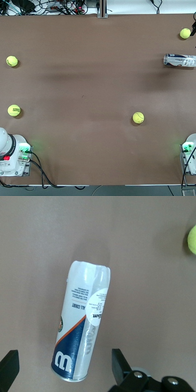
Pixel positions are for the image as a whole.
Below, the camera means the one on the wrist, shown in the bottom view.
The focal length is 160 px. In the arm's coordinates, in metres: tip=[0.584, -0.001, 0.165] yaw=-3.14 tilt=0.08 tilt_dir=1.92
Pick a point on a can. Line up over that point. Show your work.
Can: pixel (83, 323)
Where the gripper would land: (67, 317)
Offset right in the image ~ 0.027 m
Offset up in the image ~ -0.008 m
Image right, in the arm's axes = (cos(yaw), sin(yaw)) = (cos(-3.14), sin(-3.14)) = (-1.000, -0.002)
Image up, in the arm's axes = (-sin(yaw), cos(yaw)) = (0.002, -1.000)
Move = offset right * image right + offset up * image up = 0.027 * (-1.000, -0.002) + (-0.008) * (0.002, -1.000) = (-0.027, 0.008) m
Target = tip + move = (0.584, -0.001) + (-0.027, 0.008) = (0.557, 0.007) m
Length of the move = sqrt((-0.027)**2 + 0.008**2) = 0.028 m
Lined up already (within 0.02 m)? 0.028 >= 0.02, so no
